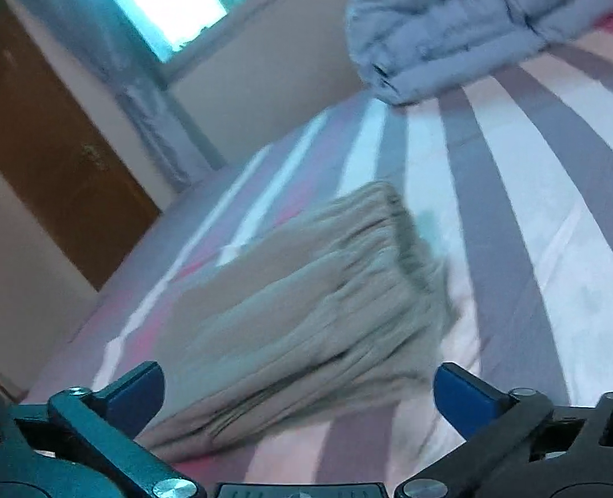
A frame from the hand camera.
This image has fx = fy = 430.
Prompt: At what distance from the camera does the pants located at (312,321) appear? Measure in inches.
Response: 11.7

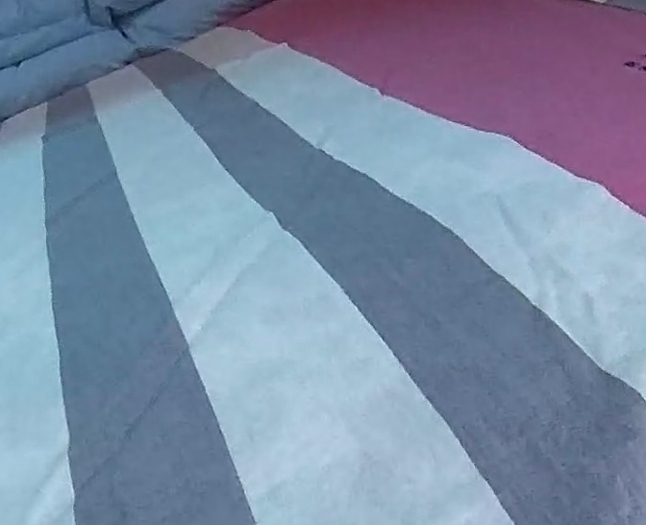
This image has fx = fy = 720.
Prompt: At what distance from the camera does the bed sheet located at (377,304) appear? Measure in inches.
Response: 9.0

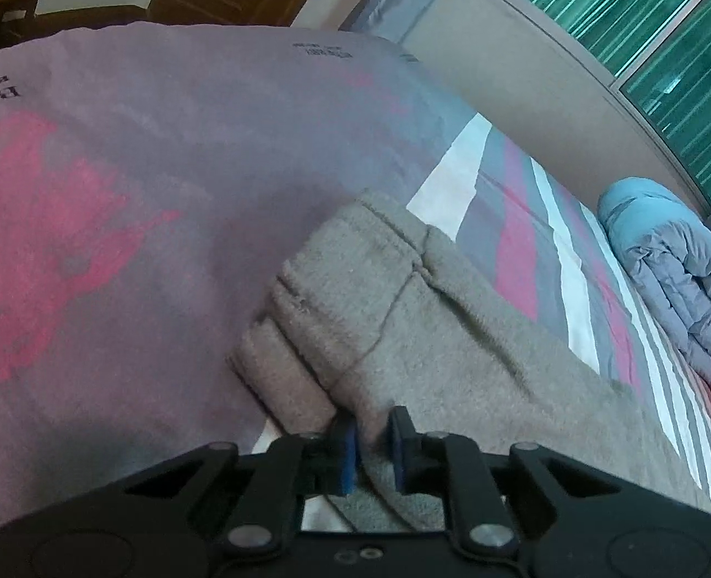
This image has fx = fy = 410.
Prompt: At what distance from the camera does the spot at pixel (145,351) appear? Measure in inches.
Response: 5.2

